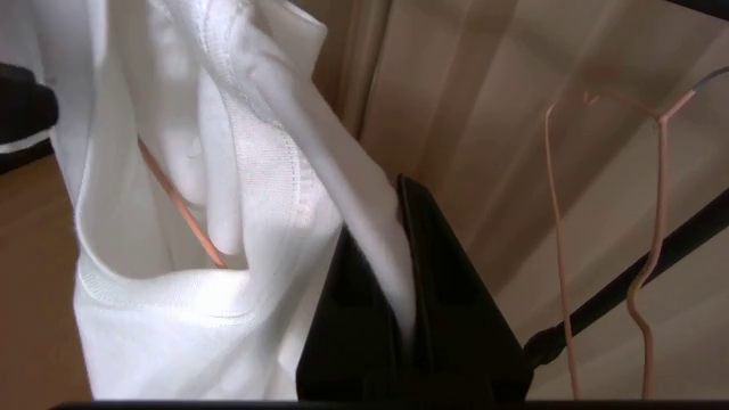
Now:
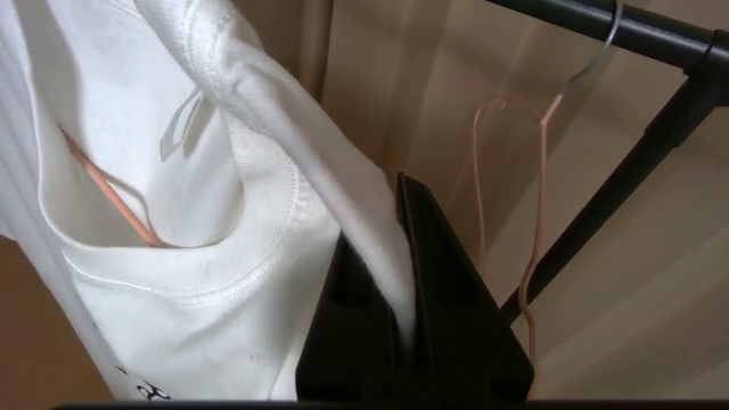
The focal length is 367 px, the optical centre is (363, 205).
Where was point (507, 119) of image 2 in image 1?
[573, 112]
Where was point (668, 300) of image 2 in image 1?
out of view
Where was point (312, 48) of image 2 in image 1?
[361, 37]
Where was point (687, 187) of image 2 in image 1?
out of view
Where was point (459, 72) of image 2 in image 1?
[523, 62]
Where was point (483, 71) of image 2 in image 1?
[551, 60]
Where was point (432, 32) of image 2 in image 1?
[496, 19]
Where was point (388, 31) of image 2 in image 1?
[446, 19]
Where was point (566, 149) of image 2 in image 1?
[639, 144]
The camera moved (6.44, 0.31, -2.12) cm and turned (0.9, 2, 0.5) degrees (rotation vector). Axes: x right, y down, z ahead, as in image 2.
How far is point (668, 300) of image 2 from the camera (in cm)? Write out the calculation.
Same point in image 1: out of view, so can't triangulate
Depth ≈ 57.7 cm
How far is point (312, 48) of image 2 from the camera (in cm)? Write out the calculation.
Same point in image 1: (361, 37)
Lens distortion: small
Without the rotation = (361, 37) rotated by (-0.9, -2, -0.5) degrees = (347, 44)
Shift in x = 347 − 312 = 35 px
Pixels from centre = 347 − 363 = -16 px
Depth = (focal length × move right − pixels from centre × move ahead) / shift = (367 × 6.44 − (-16) × (-2.12)) / 35 = (2363.48 − 33.92) / 35 = 2329.56 / 35 = 66.6 cm
